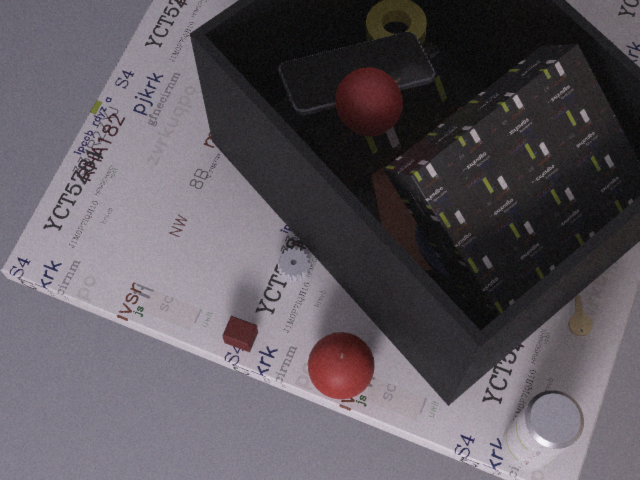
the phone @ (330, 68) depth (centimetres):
105.2
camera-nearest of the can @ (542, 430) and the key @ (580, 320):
can
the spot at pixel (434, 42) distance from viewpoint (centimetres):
120.2
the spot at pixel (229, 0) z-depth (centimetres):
122.7
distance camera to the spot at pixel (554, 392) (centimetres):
91.1
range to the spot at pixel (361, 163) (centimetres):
109.8
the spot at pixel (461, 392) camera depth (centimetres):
102.5
